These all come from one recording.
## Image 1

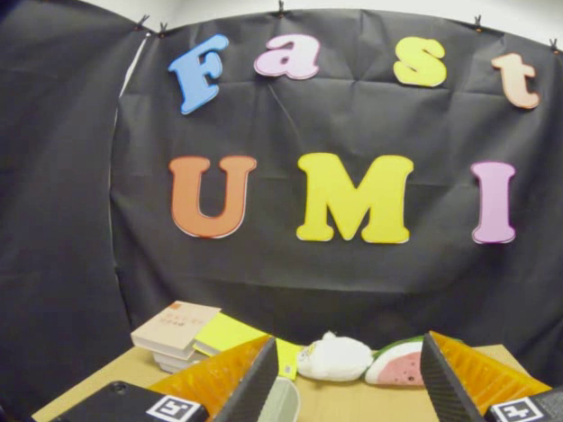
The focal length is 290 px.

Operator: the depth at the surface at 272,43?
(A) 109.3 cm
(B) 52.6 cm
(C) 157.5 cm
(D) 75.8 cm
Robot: (D) 75.8 cm
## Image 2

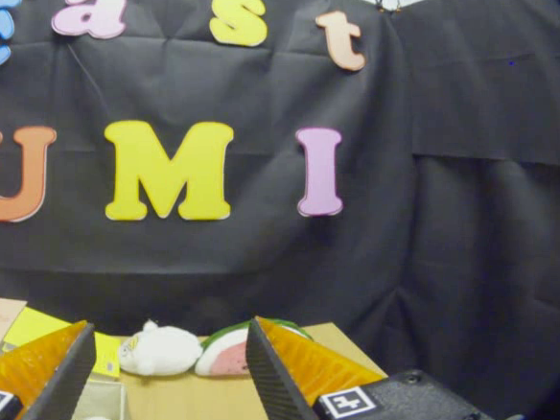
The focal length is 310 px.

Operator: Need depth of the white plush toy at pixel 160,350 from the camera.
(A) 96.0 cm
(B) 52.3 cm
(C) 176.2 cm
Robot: (B) 52.3 cm
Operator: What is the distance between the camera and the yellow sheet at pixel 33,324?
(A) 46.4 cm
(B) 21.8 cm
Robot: (A) 46.4 cm
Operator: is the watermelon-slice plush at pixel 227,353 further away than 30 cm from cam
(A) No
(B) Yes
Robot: (B) Yes
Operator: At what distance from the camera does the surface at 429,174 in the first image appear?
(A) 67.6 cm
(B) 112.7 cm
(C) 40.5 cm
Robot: (A) 67.6 cm
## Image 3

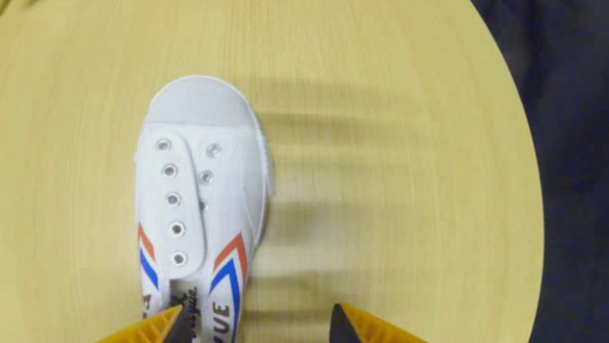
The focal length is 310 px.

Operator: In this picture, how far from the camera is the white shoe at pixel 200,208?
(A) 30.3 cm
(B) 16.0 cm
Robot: (B) 16.0 cm
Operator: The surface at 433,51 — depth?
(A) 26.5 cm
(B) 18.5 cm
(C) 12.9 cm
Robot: (A) 26.5 cm
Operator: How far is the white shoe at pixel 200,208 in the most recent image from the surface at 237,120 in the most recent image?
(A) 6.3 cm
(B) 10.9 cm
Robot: (A) 6.3 cm
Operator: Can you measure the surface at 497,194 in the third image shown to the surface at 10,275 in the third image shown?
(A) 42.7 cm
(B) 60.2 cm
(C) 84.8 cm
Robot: (A) 42.7 cm
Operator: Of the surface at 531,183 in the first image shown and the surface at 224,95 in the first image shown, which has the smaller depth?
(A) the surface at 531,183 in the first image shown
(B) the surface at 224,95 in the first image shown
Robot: (A) the surface at 531,183 in the first image shown
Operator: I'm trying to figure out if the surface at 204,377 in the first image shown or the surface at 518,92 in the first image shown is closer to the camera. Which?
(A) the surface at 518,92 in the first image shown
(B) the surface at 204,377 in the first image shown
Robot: (B) the surface at 204,377 in the first image shown
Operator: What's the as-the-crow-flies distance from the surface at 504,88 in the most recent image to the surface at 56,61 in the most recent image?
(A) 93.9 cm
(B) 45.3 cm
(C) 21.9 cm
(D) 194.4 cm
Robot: (B) 45.3 cm
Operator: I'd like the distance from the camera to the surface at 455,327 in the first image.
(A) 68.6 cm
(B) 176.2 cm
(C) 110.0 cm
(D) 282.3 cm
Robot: (A) 68.6 cm
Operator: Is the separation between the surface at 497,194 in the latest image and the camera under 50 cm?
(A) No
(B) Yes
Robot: (B) Yes
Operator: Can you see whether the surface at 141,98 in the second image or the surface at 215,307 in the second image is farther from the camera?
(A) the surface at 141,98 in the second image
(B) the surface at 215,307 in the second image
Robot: (B) the surface at 215,307 in the second image
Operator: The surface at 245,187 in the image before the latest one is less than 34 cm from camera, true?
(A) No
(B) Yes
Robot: (A) No
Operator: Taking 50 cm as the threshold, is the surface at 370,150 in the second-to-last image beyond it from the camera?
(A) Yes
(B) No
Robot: (A) Yes
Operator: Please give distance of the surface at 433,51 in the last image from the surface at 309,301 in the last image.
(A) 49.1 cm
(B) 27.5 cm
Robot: (B) 27.5 cm
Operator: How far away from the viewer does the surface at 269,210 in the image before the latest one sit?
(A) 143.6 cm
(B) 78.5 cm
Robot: (B) 78.5 cm
